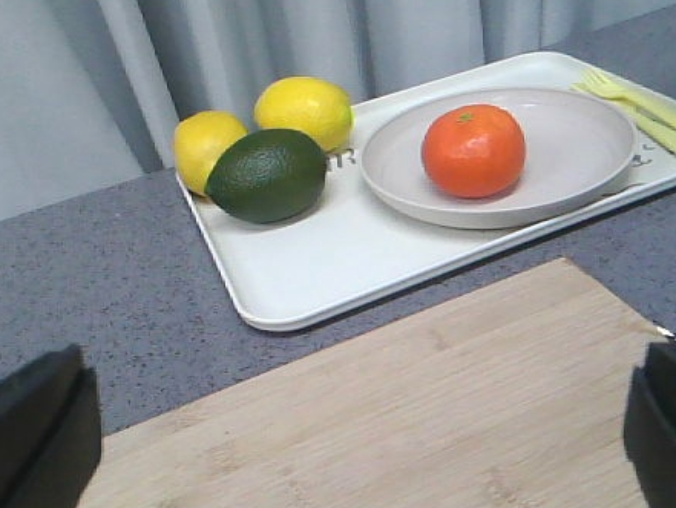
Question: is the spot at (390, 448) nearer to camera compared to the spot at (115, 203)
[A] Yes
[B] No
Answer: A

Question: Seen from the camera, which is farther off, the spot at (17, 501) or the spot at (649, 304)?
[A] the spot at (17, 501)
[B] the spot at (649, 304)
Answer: B

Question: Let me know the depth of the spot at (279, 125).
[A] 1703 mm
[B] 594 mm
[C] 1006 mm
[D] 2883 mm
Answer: B

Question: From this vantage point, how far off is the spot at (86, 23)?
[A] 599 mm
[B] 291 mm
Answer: A

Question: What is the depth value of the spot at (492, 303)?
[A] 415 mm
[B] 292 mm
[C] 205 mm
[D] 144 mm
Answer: A

